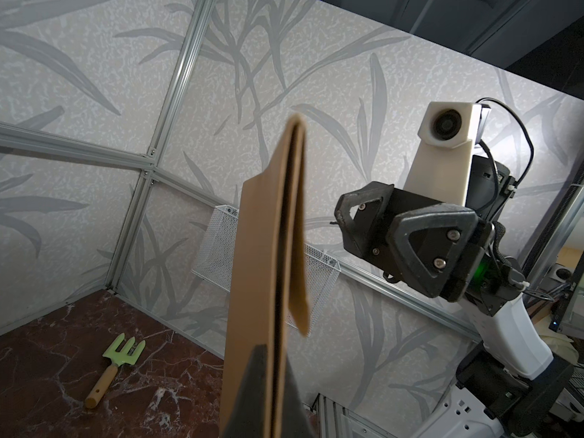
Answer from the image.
- what is distance of point (401, 120) to the camera
Answer in a sentence.
- That's 676 millimeters.
- What is the depth separation between point (447, 244) and point (45, 120), the farther of the two? Answer in a sentence.
- Point (45, 120) is farther by 223 millimeters.
- So how far away from us is point (453, 64) in this picture? Answer in a sentence.
- Its depth is about 655 millimeters.
- I'm trying to tell which is farther from the camera, point (66, 21) or point (80, 300). Tell me briefly.
- Point (80, 300), I'd say.
